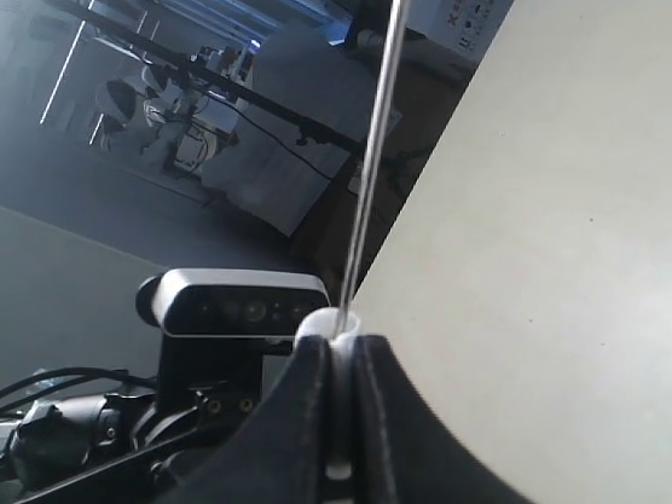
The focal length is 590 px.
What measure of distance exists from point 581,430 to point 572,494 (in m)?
0.045

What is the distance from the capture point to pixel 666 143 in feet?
1.597

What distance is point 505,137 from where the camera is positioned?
2.409 ft

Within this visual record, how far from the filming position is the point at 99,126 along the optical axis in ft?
9.657

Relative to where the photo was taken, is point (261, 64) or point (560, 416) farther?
point (261, 64)

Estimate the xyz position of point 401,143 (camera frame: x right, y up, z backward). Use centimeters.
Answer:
(21.1, 34.9, -188.9)

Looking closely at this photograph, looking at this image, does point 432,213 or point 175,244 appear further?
point 175,244

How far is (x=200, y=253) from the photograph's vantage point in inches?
71.80

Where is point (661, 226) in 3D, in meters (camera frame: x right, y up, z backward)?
(0.250, 0.020, -0.457)

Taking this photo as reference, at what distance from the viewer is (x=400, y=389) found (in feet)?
0.310

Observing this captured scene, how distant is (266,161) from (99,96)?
144.1 centimetres

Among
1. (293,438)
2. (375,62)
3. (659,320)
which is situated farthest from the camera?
(375,62)

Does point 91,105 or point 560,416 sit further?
point 91,105

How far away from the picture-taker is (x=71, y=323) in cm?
144.4

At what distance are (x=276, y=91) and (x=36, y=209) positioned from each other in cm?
77.4

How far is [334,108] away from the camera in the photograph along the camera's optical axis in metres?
1.904

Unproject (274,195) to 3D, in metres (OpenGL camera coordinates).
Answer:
(-0.206, 0.192, -1.998)

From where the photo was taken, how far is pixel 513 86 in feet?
2.532

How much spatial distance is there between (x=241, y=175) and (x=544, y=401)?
168.3 cm

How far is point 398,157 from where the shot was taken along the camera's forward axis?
1803 mm

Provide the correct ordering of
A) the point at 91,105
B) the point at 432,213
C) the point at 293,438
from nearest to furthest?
the point at 293,438 < the point at 432,213 < the point at 91,105

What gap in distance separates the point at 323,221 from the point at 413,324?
47.94 inches

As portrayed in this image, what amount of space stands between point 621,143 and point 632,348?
200 millimetres
